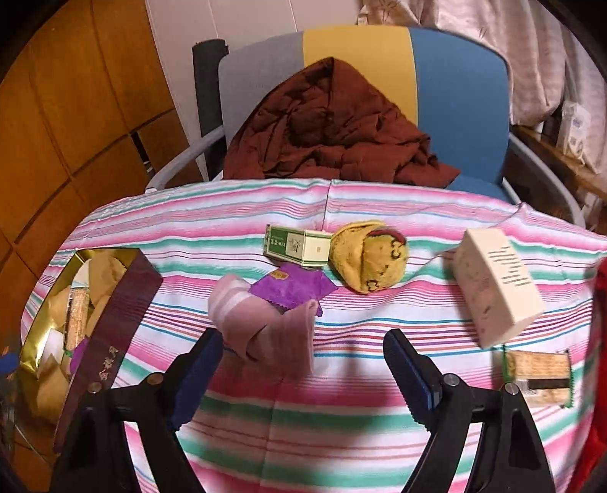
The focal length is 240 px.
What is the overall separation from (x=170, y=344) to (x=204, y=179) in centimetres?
150.1

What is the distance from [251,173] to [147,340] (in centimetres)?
58.2

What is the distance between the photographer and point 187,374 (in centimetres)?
6.8

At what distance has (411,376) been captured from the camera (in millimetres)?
74

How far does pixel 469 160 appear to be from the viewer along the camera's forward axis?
2.107 ft

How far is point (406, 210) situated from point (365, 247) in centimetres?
13.1

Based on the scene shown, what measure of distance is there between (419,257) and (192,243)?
282mm

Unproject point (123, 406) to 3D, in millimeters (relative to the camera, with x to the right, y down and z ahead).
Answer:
(-62, 52, 47)

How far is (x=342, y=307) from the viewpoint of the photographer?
0.195 m

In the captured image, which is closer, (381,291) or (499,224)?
(381,291)

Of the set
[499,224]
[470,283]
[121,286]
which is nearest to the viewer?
[470,283]

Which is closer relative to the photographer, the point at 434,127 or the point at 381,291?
the point at 381,291

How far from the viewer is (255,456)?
0.367 feet

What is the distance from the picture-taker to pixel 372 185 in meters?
0.326

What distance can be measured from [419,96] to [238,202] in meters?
0.688

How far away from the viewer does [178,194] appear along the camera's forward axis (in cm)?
42.8

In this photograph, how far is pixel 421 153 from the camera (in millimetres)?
556

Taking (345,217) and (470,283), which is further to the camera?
(345,217)

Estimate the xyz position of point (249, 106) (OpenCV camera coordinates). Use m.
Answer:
(-0.209, -0.552, 0.786)

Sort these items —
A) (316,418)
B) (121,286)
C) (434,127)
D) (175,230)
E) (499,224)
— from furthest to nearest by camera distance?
(434,127) > (175,230) > (499,224) > (121,286) > (316,418)

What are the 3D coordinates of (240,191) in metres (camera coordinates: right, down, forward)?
(-0.102, -0.091, 0.368)

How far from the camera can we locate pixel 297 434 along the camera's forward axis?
123mm

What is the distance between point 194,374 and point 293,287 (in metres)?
0.104
